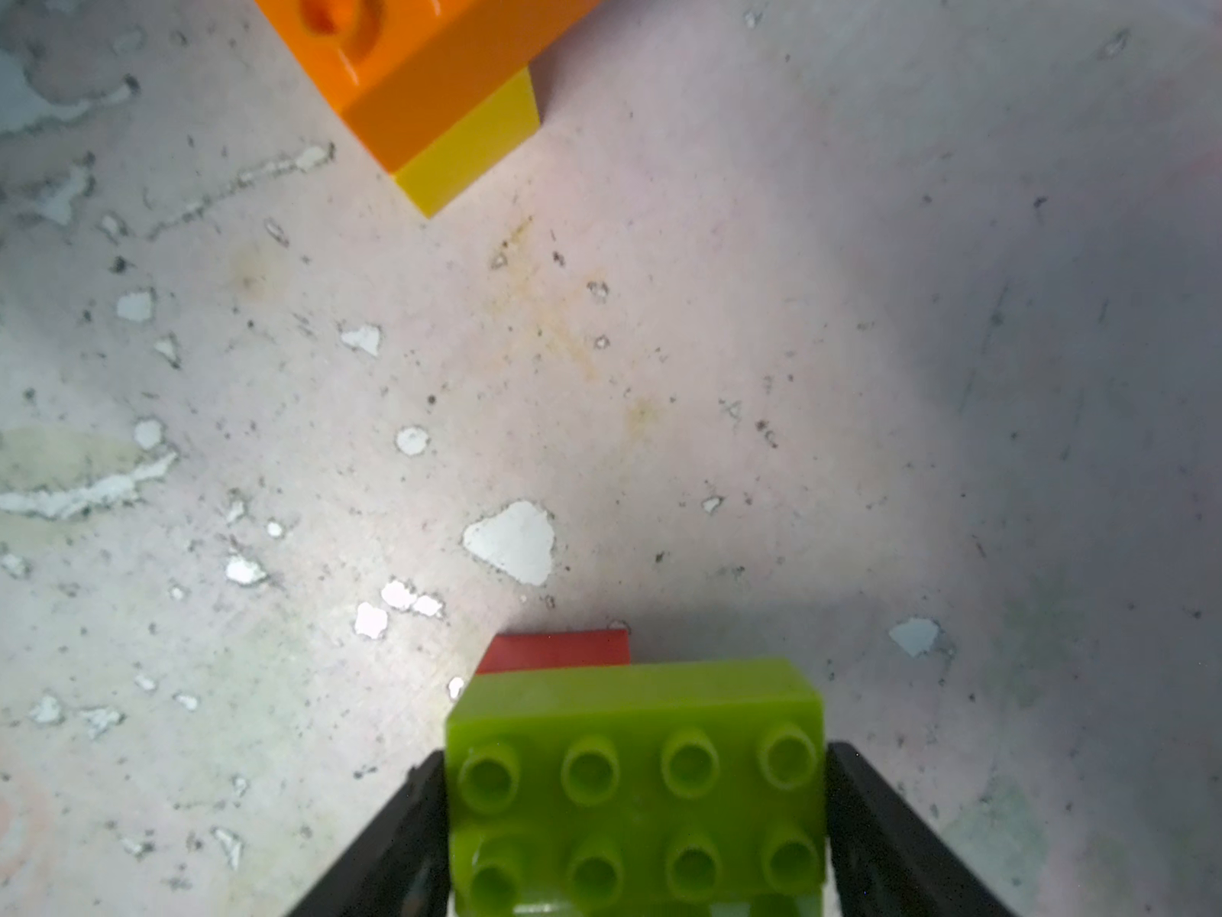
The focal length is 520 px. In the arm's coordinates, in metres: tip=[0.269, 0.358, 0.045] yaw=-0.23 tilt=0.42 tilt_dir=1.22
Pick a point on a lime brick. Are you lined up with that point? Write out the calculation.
Lime brick: at (633, 785)
Where the gripper would land: (630, 767)
Gap right in the picture: about -0.001 m
Gap up in the picture: about 0.003 m
Picture right, in the arm's axes = (cos(yaw), sin(yaw)) = (cos(-0.23), sin(-0.23)) = (0.974, -0.228)
Picture up, in the arm's axes = (-sin(yaw), cos(yaw)) = (0.228, 0.974)
Move = gap right * picture right + gap up * picture up = -0.001 * (0.974, -0.228) + 0.003 * (0.228, 0.974) = (0.000, 0.003) m
New position = tip + move = (0.269, 0.358) + (0.000, 0.003) = (0.269, 0.361) m
Length of the move = sqrt(0.000^2 + 0.003^2) = 0.003 m
Lined up (within 0.02 m)? 0.003 < 0.02, so yes
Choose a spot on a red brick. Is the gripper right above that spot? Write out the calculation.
Red brick: at (560, 651)
Where the gripper would land: (630, 767)
Gap right in the picture: about -0.015 m
Gap up in the picture: about 0.012 m
Picture right, in the arm's axes = (cos(yaw), sin(yaw)) = (cos(-0.23), sin(-0.23)) = (0.974, -0.228)
Picture up, in the arm's axes = (-sin(yaw), cos(yaw)) = (0.228, 0.974)
Move = gap right * picture right + gap up * picture up = -0.015 * (0.974, -0.228) + 0.012 * (0.228, 0.974) = (-0.012, 0.015) m
New position = tip + move = (0.269, 0.358) + (-0.012, 0.015) = (0.257, 0.373) m
Length of the move = sqrt((-0.012)^2 + 0.015^2) = 0.019 m
Lined up (within 0.02 m)? 0.019 < 0.02, so yes
